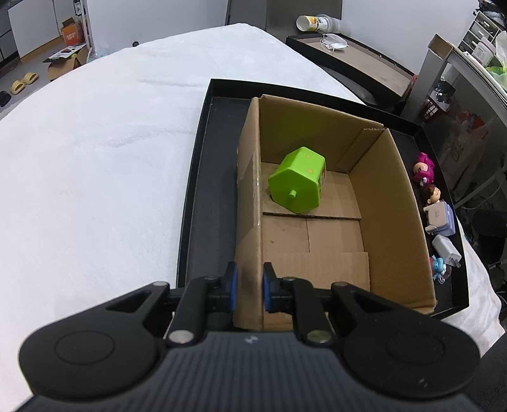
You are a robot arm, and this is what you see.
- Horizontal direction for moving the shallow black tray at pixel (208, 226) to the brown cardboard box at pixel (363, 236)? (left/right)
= right
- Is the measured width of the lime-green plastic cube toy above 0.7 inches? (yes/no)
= yes
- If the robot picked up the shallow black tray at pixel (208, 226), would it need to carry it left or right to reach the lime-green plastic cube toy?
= right
